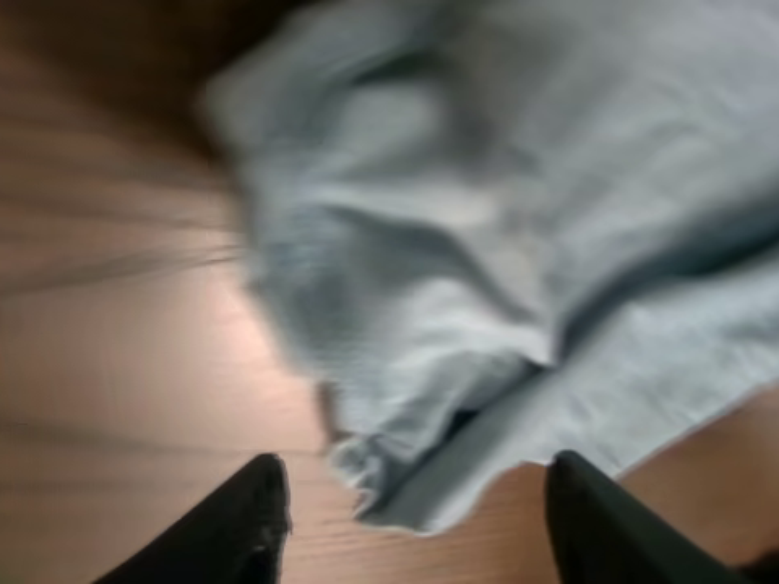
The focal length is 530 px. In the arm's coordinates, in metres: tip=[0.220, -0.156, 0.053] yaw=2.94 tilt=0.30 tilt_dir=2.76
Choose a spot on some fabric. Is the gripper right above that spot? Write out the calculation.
Fabric: pixel (588, 193)
Where the gripper would land: (354, 317)
Gap right in the image ≈ 0.071 m
Gap up in the image ≈ 0.028 m
Image right, in the arm's axes = (cos(yaw), sin(yaw)) = (cos(2.94), sin(2.94)) = (-0.980, 0.200)
Image up, in the arm's axes = (-sin(yaw), cos(yaw)) = (-0.200, -0.980)
Move = gap right · image right + gap up · image up = 0.071 · (-0.980, 0.200) + 0.028 · (-0.200, -0.980) = (-0.075, -0.013) m
Target = tip + move = (0.220, -0.156) + (-0.075, -0.013) = (0.145, -0.169) m
Length of the move = √((-0.075)² + (-0.013)²) = 0.076 m
Lined up (within 0.02 m)? 0.076 ≥ 0.02, so no
